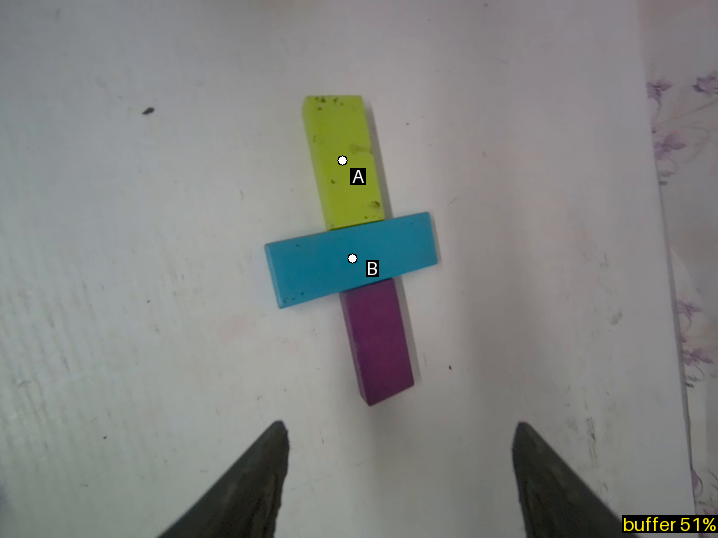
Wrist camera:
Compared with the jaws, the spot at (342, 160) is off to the left.
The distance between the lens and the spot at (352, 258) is 6.3 inches.
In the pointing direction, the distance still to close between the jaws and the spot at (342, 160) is 4.0 inches.
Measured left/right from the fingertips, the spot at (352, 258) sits 0.9 inches to the left.
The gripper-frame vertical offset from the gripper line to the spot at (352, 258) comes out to 0.8 inches up.
